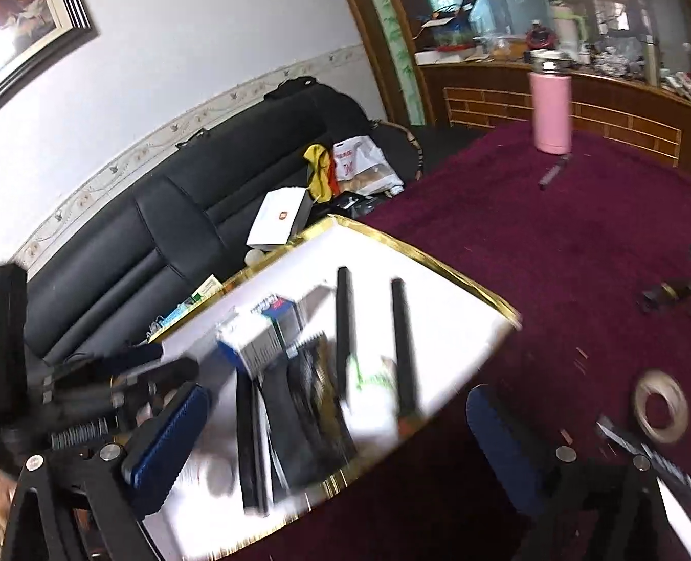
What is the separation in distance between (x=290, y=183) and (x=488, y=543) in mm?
1172

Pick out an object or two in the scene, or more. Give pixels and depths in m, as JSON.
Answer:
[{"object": "pink bottle", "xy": [552, 113], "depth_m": 0.374}]

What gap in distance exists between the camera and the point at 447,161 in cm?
46.7

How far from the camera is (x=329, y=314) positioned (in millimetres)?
282

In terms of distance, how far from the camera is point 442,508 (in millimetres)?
151

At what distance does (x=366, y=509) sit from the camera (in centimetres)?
16.3

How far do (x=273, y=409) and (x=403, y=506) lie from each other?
0.359 feet

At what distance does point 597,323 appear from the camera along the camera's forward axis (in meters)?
0.204

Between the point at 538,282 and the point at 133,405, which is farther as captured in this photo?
the point at 538,282

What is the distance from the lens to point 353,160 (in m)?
1.083

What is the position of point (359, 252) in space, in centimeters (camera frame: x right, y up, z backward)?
(1.5, 2.9, -32.4)

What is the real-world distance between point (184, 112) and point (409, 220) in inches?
46.07

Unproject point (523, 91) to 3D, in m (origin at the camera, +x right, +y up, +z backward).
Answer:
(0.639, 0.685, -0.838)

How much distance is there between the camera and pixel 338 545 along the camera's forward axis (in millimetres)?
147

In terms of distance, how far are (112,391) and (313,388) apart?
0.132m

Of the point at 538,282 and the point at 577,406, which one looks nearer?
the point at 577,406

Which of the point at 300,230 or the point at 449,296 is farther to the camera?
the point at 300,230

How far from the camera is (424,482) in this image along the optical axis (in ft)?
0.549
